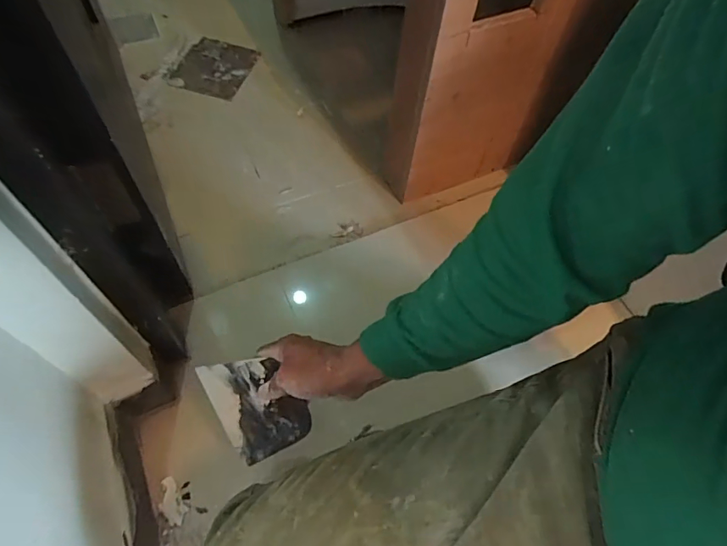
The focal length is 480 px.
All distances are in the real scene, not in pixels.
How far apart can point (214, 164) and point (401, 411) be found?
588 mm

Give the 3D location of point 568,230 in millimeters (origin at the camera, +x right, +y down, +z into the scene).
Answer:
(135, -28, 314)

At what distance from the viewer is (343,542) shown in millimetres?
331

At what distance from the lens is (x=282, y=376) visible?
1.629 feet

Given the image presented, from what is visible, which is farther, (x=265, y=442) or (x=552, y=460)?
(x=265, y=442)

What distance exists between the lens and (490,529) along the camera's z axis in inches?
12.50

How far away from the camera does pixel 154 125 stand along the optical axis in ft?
3.172

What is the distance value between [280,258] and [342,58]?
70.2 cm

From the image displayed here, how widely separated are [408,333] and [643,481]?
21.4 centimetres

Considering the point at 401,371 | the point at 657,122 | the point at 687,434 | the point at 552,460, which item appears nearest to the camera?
the point at 657,122

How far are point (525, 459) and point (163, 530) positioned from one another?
1.575ft

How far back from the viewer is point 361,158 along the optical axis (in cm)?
96.1

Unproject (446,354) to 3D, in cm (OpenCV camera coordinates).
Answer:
(7.6, 7.4, 43.2)

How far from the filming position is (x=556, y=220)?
0.317m

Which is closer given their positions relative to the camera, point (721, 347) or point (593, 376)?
point (721, 347)

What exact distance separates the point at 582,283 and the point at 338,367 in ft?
0.789

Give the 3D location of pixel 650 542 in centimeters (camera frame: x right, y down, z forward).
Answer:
(15.3, 14.3, 25.4)

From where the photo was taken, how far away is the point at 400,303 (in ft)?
1.461

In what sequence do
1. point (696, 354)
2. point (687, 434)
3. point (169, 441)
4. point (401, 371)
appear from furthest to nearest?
point (169, 441)
point (401, 371)
point (696, 354)
point (687, 434)

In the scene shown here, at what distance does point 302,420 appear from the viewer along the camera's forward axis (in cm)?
57.5

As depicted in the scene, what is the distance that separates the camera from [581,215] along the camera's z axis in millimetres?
298

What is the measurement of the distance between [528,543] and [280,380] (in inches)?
10.86
